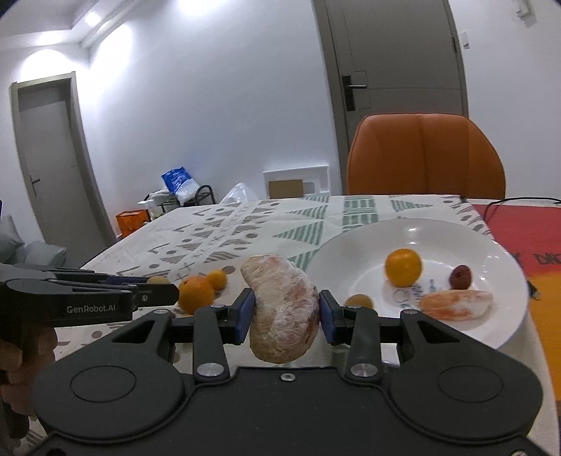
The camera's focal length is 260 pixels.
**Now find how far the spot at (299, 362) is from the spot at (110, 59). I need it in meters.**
2.95 meters

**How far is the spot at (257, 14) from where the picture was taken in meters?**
1.32 meters

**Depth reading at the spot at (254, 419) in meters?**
0.04 meters

